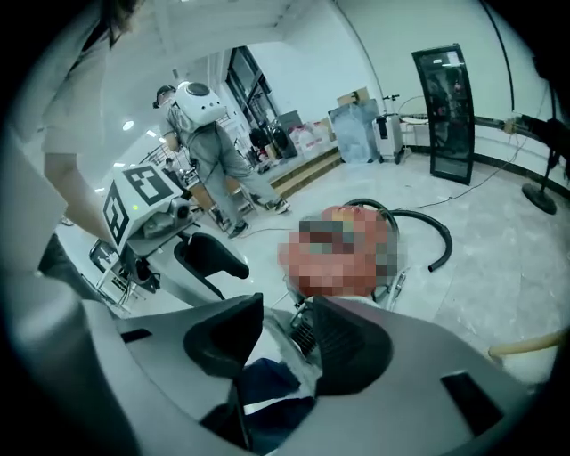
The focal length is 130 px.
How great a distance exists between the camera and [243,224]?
155.1cm

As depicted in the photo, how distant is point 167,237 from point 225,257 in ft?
0.268

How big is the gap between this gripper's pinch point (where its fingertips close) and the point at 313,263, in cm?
15.8

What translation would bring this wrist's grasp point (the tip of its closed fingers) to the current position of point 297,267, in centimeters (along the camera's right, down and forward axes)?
(2.7, 2.5, 15.9)

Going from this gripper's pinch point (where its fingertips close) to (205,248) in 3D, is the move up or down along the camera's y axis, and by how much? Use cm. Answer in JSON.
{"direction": "up", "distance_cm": 2.4}

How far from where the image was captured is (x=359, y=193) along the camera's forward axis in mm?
1146

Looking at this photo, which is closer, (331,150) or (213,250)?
(213,250)

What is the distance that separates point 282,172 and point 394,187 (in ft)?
5.377

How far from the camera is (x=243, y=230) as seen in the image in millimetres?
1559

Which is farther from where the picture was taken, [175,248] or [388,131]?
[388,131]

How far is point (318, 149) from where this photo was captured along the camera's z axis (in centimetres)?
219.4

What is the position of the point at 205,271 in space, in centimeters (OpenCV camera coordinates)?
(-12.9, 6.6, 18.6)

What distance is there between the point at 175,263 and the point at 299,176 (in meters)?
2.006

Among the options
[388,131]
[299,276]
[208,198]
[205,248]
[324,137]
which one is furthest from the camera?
[324,137]

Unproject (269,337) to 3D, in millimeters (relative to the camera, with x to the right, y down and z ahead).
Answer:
(-93, 547, 563)

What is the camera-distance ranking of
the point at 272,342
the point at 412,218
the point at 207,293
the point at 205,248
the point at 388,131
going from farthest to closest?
the point at 388,131 → the point at 412,218 → the point at 272,342 → the point at 205,248 → the point at 207,293

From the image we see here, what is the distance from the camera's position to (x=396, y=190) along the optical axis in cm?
94.2

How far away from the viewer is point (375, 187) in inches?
43.46

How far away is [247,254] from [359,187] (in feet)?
4.130

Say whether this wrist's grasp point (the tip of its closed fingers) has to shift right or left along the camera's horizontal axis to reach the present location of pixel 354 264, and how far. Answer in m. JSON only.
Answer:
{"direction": "right", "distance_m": 0.125}

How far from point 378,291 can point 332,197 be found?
1.192m

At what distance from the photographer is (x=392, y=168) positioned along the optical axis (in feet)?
4.005

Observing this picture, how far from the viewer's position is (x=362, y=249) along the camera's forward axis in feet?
0.766

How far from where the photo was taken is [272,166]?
2.568 metres

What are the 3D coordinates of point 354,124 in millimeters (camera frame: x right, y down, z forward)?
(861, -1353, 1359)

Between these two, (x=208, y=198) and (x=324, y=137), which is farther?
(x=324, y=137)

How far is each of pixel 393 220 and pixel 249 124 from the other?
7.121 metres
